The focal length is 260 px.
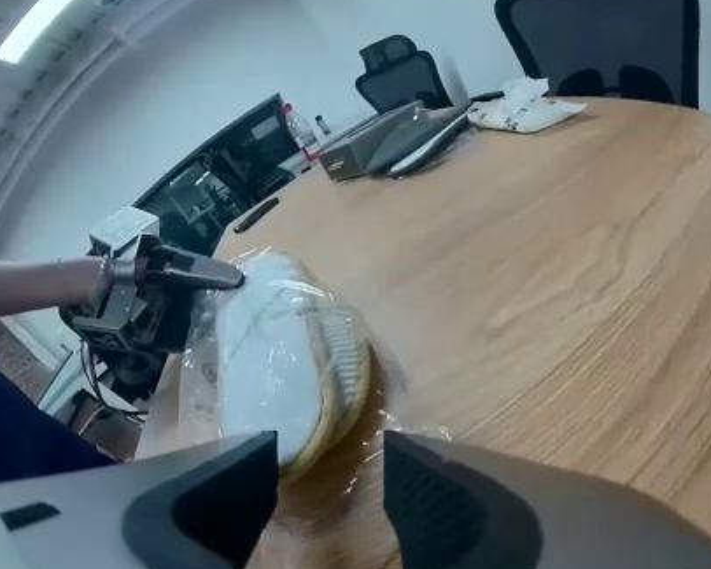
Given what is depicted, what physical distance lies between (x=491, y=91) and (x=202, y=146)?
8.275 feet

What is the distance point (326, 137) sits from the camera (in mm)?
2482

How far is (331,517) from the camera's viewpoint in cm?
9.1

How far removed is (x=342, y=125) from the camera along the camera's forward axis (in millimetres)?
2502

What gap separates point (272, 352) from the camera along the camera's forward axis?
0.503 ft

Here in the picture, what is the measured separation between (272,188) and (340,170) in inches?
93.07

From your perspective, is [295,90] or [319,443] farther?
[295,90]

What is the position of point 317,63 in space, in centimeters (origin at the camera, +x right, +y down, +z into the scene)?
(-31.5, -216.1, 218.8)

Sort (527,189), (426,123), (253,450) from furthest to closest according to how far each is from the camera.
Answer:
1. (426,123)
2. (527,189)
3. (253,450)

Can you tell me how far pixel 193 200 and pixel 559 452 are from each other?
3.193 metres

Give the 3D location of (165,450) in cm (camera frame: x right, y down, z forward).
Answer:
(-16.3, 14.3, 16.8)

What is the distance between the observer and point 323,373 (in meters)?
0.135

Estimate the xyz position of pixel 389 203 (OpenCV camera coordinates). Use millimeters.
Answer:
(43, -101, 328)

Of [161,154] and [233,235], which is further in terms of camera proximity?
[161,154]

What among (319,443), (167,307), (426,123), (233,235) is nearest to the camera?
(319,443)

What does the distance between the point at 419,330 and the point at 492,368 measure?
5.0 centimetres

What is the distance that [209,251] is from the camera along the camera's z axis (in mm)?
2834

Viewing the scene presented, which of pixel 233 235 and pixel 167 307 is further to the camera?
pixel 233 235

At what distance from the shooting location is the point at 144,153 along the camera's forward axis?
206.4 centimetres

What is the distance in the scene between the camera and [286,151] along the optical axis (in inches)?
102.37

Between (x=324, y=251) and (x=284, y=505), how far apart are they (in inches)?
10.10

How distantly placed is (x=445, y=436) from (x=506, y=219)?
6.74 inches

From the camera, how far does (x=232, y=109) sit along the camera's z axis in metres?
2.180
